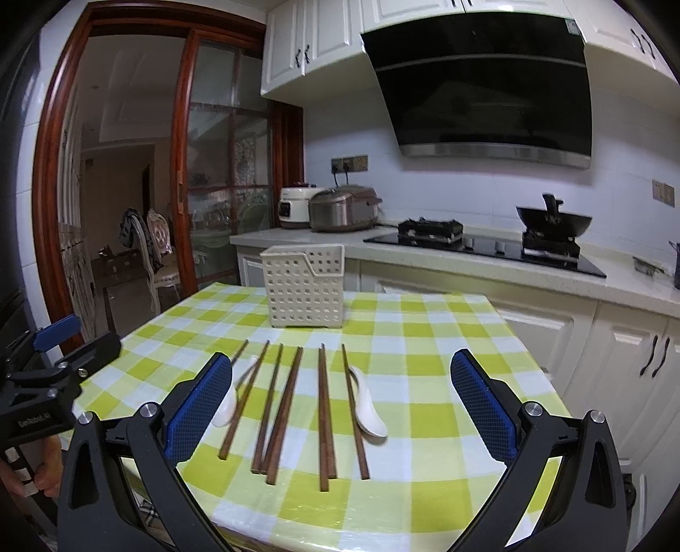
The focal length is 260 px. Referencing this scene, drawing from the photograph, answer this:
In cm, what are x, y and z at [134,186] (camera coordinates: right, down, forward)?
(-437.1, -199.3, 397.6)

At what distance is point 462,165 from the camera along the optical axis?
1050 millimetres

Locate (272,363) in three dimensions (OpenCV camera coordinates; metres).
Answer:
(-0.108, 0.129, 0.386)

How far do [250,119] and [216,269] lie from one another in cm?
96.3

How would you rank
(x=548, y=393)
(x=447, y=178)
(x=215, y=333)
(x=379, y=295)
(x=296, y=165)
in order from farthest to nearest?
(x=296, y=165)
(x=447, y=178)
(x=379, y=295)
(x=215, y=333)
(x=548, y=393)

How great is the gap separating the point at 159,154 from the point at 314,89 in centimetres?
403.9

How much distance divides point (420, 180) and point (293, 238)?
0.69 metres

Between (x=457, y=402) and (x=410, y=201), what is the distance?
45.31 inches

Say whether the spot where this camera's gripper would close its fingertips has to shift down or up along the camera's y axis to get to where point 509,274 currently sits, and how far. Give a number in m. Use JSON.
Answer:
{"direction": "up", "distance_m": 0.052}

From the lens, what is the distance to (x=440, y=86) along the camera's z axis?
0.78m

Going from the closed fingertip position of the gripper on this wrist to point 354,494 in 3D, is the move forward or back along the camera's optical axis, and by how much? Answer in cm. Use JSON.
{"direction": "forward", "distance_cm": 5.0}

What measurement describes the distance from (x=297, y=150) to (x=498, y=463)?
1.80 m

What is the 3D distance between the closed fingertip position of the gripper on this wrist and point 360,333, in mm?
356

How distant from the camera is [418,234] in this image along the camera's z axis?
925mm

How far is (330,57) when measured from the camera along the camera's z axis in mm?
893

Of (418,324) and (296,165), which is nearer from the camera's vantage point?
(418,324)

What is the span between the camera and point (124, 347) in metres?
0.39

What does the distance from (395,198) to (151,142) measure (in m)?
4.71

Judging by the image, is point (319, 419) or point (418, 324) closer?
point (319, 419)

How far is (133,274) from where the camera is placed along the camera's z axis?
395.9 cm

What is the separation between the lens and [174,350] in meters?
0.41

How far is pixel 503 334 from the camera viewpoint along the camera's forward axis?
1.423 ft

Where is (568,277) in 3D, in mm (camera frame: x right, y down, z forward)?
(543, -9, 457)

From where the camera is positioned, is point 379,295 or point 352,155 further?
point 352,155

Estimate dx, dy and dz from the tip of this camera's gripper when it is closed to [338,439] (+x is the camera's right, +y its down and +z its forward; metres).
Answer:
(-0.005, 0.135, 0.118)

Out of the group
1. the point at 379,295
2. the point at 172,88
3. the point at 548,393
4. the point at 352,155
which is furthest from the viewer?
the point at 172,88

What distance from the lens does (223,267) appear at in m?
1.45
